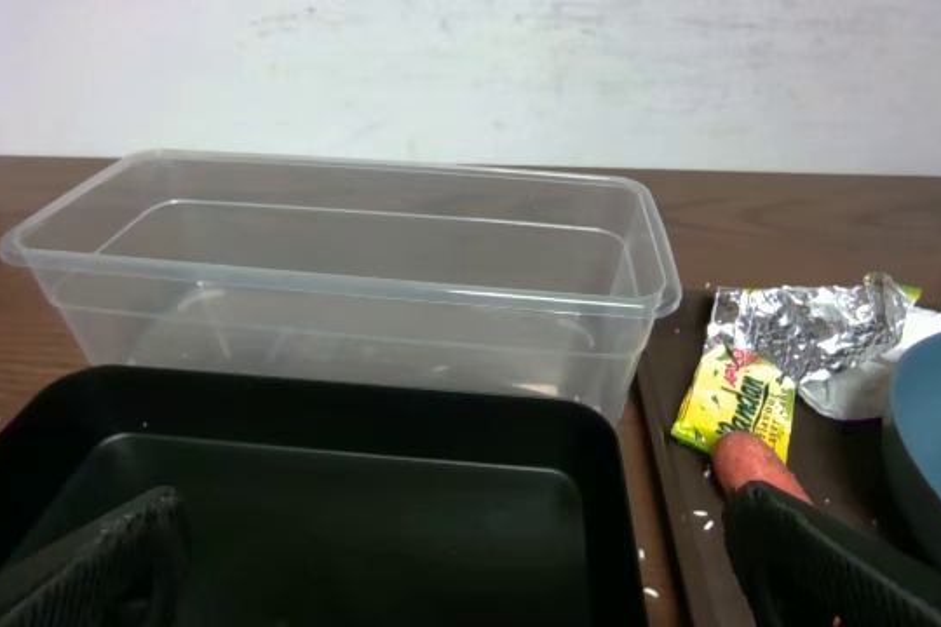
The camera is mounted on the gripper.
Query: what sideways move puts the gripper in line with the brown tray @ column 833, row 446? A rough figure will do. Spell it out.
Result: right: twenty centimetres
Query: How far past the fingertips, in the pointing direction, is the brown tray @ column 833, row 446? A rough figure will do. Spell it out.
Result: sixteen centimetres
